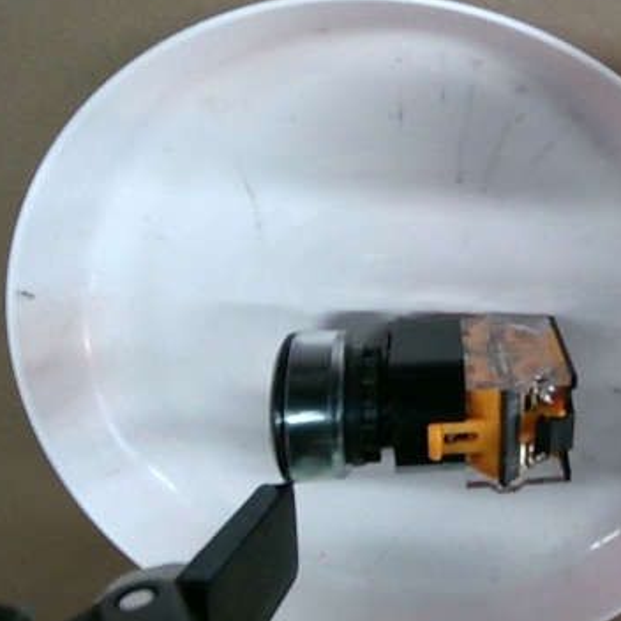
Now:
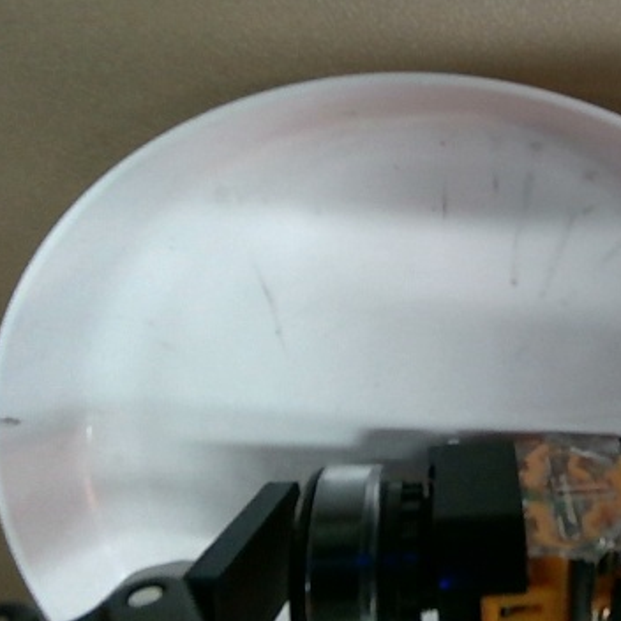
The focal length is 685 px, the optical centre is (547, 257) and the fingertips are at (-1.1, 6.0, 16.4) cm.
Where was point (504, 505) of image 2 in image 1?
[448, 355]
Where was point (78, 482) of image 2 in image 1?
[82, 353]
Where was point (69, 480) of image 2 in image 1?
[75, 350]
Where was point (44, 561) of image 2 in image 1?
[53, 419]
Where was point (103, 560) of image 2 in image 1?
[102, 422]
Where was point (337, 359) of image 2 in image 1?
[309, 246]
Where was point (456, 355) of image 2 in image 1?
[410, 243]
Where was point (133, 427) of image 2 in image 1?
[131, 308]
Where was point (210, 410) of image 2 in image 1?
[199, 291]
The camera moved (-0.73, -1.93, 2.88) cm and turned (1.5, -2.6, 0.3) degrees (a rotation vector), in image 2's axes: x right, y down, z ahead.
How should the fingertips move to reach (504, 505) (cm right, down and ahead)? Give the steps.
Same point in image 1: (448, 355)
Lens distortion: small
Without the rotation = (448, 355) rotated by (-1.5, 2.6, -0.3) degrees = (480, 373)
Disparity in y = 373 - 505 = -132 px
Pixels from centre = 373 - 257 = 116 px
Depth = (focal length * move down - pixels from centre * move ahead) / disparity = (685 * (-1.93) - 116 * 2.88) / (-132) = (-1322.05 - 334.08) / (-132) = -1656.13 / (-132) = 12.5 cm
Right of the camera = (x - centre x) * depth / focal length = (504 - 547) * 12.5 / 685 = -0.8 cm
Down from the camera = (y - centre y) * depth / focal length = (505 - 257) * 12.5 / 685 = 4.5 cm
From the fingertips = (right, down, depth) - fingertips = (-0.8, 4.5, 12.5) - (-1.1, 6.0, 16.4) = (0.3, -1.5, -3.9) cm
Would closing now pinch that exact spot? no
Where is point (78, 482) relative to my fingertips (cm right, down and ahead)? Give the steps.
Same point in image 1: (82, 353)
Lens distortion: small
Without the rotation = (82, 353) rotated by (-1.5, 2.6, -0.3) degrees = (125, 371)
Disparity in y = 371 - 482 = -111 px
Pixels from centre = 371 - 257 = 114 px
Depth = (focal length * move down - pixels from centre * move ahead) / disparity = (685 * (-1.93) - 114 * 2.88) / (-111) = (-1322.05 - 328.32) / (-111) = -1650.37 / (-111) = 14.9 cm
Right of the camera = (x - centre x) * depth / focal length = (78 - 547) * 14.9 / 685 = -10.2 cm
Down from the camera = (y - centre y) * depth / focal length = (482 - 257) * 14.9 / 685 = 4.9 cm
From the fingertips = (right, down, depth) - fingertips = (-10.2, 4.9, 14.9) - (-1.1, 6.0, 16.4) = (-9.1, -1.1, -1.5) cm
Would closing now pinch that exact spot? no
